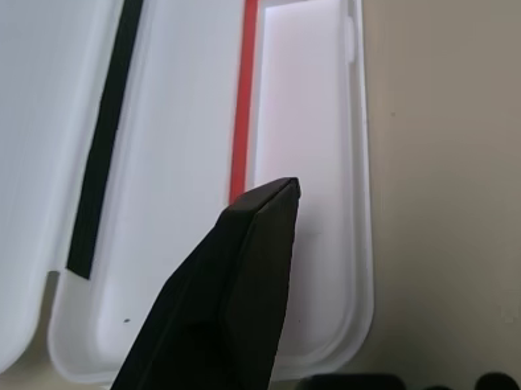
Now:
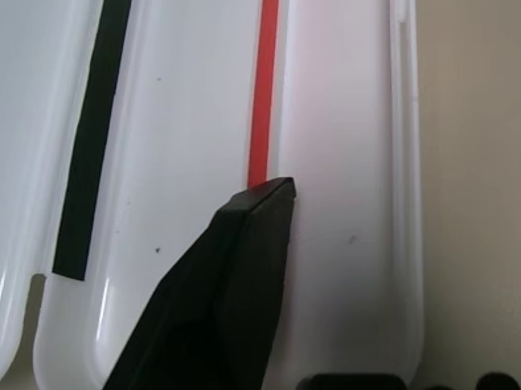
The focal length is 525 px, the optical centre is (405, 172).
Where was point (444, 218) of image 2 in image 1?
out of view
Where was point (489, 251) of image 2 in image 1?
out of view
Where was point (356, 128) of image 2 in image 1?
out of view
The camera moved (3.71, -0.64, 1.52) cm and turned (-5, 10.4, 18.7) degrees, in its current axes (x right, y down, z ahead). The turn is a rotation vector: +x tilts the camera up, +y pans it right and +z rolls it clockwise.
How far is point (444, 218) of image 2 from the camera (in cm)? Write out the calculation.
Same point in image 1: out of view, so can't triangulate
Depth ≈ 12.8 cm
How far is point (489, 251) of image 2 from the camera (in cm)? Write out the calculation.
Same point in image 1: out of view, so can't triangulate
Depth ≈ 12.5 cm
